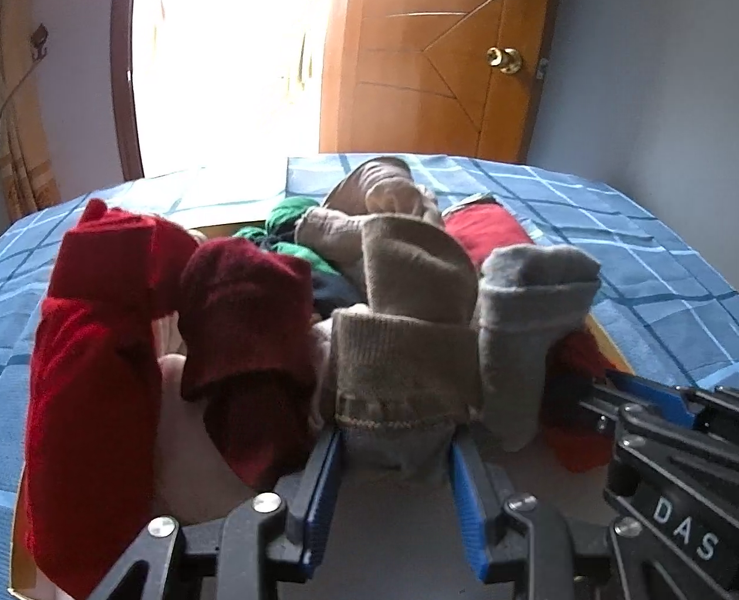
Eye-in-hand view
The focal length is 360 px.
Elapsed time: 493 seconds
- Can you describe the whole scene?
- Several folded socks in different colours sit in a shallow box on a patterned cloth, with dark mechanical gripper jaws in the foreground. Behind them, a door stands open beside a bright doorway, and plain walls are on either side.
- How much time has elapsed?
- 493 seconds
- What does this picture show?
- Gripper jaws are reaching toward a group of rolled or folded socks in a shallow box on a cloth-covered surface.
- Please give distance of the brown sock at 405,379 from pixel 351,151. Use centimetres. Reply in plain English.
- That's roughly 126.3 centimeters.
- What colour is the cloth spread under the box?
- Blue, with lines across it
